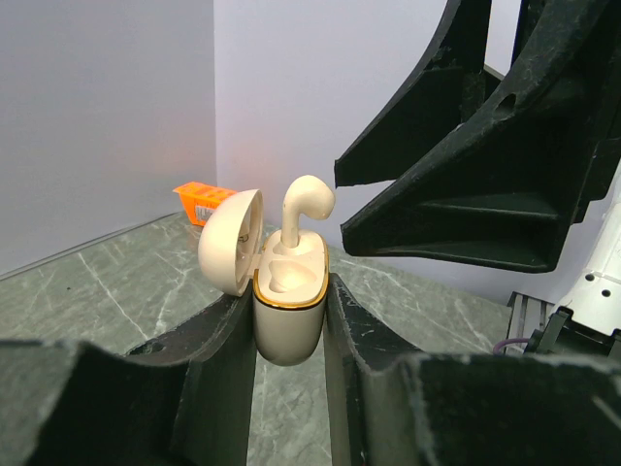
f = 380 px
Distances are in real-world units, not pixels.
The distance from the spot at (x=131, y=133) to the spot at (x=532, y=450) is 828 millimetres.
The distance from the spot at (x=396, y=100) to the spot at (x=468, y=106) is 36 millimetres.
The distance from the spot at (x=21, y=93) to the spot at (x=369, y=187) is 594 millimetres.
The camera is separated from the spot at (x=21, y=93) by 571 millimetres.
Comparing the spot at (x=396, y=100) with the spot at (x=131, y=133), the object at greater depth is the spot at (x=131, y=133).
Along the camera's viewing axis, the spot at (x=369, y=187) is 746 millimetres out.
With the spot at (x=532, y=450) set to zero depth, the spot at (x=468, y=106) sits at 159 millimetres.
